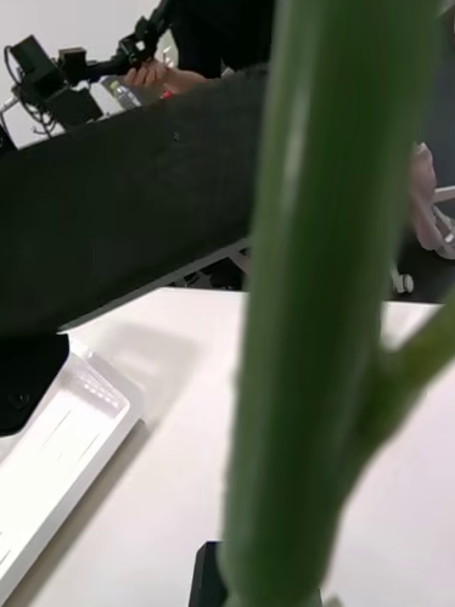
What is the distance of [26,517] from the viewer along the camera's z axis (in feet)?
1.93

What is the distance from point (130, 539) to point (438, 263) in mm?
1300

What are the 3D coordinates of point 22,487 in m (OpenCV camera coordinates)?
(-0.274, 0.246, 0.639)

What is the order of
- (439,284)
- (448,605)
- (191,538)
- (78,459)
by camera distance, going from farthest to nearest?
(439,284) > (78,459) > (191,538) > (448,605)

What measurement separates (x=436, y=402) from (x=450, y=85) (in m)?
2.19

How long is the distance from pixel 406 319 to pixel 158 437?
0.30 m

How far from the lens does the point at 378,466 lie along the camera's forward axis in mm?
362

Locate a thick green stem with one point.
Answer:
(313,292)

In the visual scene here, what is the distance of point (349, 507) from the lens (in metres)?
0.35

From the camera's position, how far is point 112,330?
81.8 centimetres

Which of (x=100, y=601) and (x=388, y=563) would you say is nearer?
(x=388, y=563)

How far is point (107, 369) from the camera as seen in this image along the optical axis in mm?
548

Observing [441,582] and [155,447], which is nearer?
[441,582]

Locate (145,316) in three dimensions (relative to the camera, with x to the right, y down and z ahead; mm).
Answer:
(-131, 22, 773)

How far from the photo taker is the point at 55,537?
54.1 centimetres

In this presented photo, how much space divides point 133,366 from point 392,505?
44.3 cm

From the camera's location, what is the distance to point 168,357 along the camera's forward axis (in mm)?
653

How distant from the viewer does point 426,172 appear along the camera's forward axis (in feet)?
4.24
